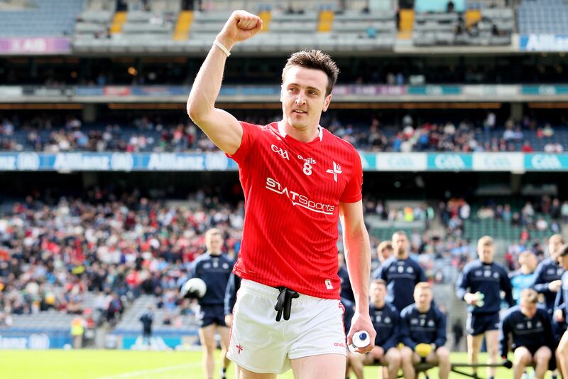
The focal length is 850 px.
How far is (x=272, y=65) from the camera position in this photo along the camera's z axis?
41719 millimetres

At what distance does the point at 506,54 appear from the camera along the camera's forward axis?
40.1 m

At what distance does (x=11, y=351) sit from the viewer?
24.1 m

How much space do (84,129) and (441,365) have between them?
32.6 m

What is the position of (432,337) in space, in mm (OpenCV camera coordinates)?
(2122, 2106, 12125)

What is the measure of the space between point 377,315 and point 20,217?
27149mm

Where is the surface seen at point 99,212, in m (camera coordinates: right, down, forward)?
(-8.00, 0.98, 36.75)

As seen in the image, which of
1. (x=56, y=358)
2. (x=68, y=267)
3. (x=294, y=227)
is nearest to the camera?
(x=294, y=227)

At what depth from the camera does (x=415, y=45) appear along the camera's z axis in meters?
38.8

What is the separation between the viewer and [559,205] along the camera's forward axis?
119ft

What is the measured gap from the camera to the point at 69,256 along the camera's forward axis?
31.7m

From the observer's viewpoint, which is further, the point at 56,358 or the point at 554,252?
the point at 56,358

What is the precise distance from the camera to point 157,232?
33.4m

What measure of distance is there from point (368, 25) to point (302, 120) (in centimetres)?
3643

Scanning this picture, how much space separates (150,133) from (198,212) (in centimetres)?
747

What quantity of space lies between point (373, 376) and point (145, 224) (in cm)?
2027

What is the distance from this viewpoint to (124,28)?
1625 inches

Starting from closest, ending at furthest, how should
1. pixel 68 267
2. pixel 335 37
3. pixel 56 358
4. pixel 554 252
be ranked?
pixel 554 252
pixel 56 358
pixel 68 267
pixel 335 37

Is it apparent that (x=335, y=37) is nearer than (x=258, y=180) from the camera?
No

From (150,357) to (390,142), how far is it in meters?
20.1

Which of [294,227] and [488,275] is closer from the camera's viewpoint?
[294,227]

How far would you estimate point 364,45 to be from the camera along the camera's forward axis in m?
39.2

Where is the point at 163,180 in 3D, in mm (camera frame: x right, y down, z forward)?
(-5778, -443, 40812)
